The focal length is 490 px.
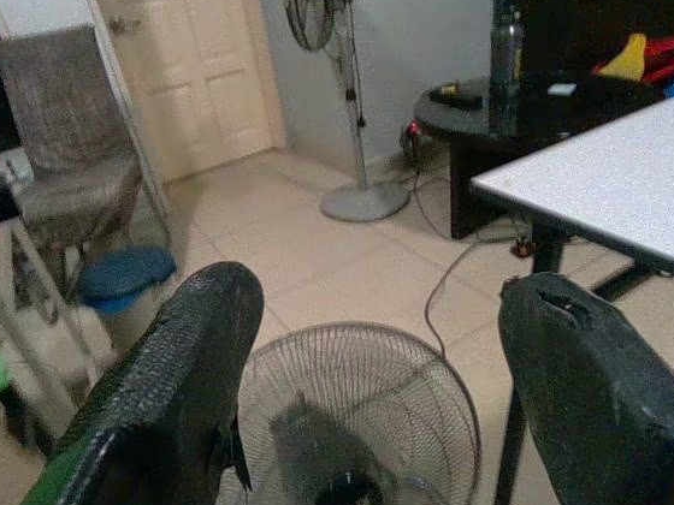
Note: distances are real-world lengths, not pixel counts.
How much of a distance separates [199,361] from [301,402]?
593mm

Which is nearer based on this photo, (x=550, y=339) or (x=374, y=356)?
(x=550, y=339)

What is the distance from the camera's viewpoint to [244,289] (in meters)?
0.093

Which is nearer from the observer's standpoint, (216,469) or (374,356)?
(216,469)

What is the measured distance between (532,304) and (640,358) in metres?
0.021

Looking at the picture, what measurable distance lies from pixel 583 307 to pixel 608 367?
0.041ft

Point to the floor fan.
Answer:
(355, 444)

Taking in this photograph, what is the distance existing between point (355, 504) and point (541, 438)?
58.2 centimetres

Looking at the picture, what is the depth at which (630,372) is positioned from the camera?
6.4 cm

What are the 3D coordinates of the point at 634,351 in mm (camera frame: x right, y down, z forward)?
(41, 14, 67)

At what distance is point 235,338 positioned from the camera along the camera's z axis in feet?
0.269

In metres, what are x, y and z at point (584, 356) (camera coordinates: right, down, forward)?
(0.035, 0.015, 0.069)

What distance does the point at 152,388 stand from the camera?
60 millimetres

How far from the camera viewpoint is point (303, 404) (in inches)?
24.94

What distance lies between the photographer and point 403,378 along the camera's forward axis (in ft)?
2.075

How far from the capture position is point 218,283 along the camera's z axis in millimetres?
87

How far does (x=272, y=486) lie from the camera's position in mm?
604
